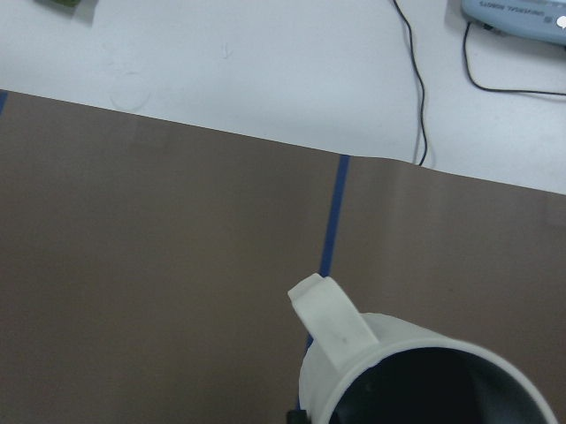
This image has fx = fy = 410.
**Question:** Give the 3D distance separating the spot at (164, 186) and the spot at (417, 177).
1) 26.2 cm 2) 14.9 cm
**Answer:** 1

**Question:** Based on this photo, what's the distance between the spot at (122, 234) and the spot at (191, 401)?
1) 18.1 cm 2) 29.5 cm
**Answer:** 1

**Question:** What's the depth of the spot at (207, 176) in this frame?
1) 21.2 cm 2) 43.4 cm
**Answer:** 2

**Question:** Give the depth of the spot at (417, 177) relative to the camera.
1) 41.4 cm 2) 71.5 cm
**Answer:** 1

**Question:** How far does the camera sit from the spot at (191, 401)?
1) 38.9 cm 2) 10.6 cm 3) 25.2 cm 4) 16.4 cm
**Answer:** 1

